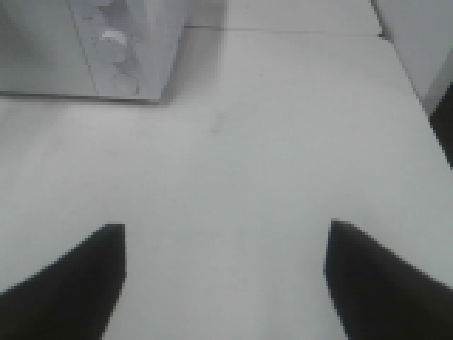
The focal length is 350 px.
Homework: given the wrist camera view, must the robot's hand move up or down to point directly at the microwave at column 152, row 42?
It's up.
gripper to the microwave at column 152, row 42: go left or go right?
Left, no doubt.
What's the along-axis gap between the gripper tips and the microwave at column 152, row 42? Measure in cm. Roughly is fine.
About 37 centimetres, forward only.
